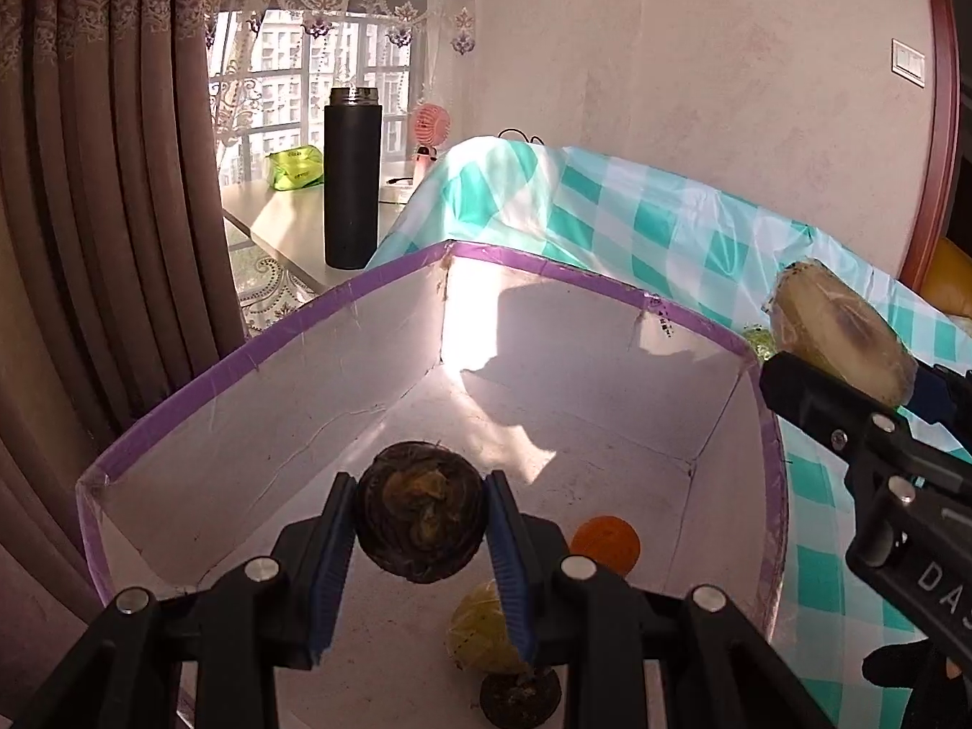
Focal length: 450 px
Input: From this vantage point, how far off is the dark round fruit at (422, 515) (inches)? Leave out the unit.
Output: 4.1
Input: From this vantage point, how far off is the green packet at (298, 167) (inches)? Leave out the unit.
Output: 33.2
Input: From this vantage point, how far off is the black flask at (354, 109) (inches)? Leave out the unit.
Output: 16.1
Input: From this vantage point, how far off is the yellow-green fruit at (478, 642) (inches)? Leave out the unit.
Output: 7.0
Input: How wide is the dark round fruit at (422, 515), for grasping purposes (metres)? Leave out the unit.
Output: 0.035
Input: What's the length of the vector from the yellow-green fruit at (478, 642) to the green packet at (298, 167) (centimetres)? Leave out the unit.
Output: 91.9
